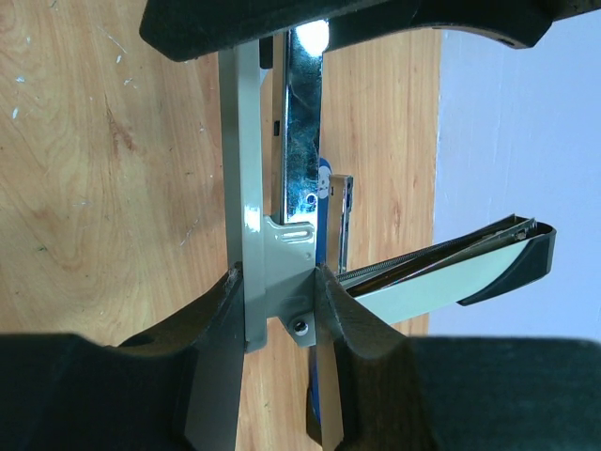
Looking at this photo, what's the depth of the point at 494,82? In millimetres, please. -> 506 mm
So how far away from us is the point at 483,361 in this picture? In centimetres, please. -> 3.2 cm
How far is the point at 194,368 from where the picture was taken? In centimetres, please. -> 6.0 cm
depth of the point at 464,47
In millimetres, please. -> 518 mm
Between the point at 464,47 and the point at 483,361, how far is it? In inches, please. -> 23.4 in
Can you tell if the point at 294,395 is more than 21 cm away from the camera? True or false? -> true
